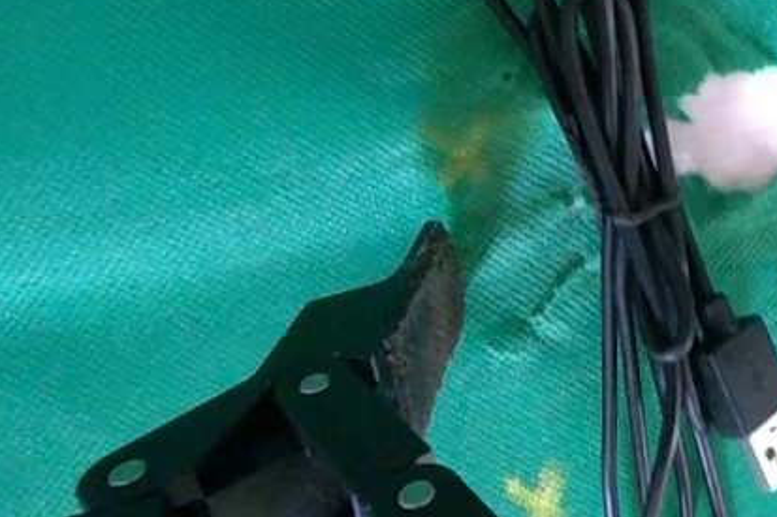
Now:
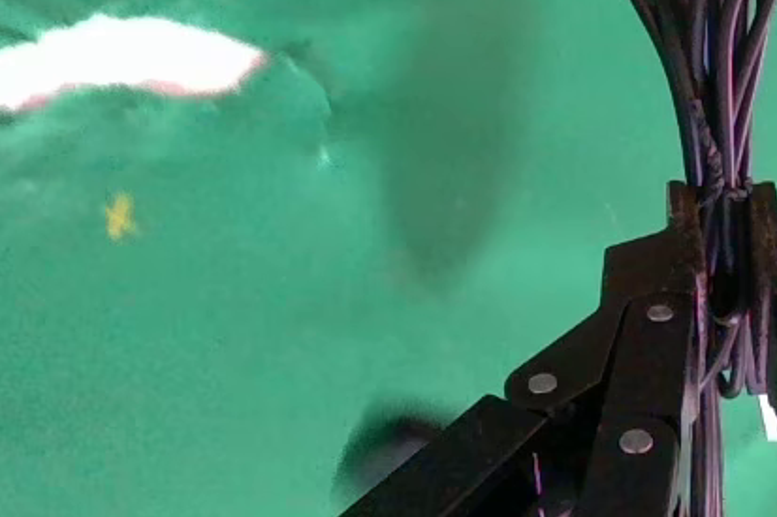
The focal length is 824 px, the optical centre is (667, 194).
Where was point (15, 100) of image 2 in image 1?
[735, 169]
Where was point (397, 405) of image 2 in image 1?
out of view
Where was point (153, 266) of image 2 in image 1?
out of view
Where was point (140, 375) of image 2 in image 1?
out of view
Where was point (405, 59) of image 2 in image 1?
out of view
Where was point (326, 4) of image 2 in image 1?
out of view
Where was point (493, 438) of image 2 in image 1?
on the gripper
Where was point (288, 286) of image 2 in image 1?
out of view
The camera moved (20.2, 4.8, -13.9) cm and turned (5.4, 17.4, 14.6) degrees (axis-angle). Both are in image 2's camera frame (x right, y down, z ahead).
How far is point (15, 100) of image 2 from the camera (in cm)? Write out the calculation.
In image 1: (735, 169)
Lens distortion: too large to triangulate
Depth by eye: about 29.7 cm
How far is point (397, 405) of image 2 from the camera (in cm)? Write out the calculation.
In image 1: out of view, so can't triangulate
Depth by eye: about 35.6 cm
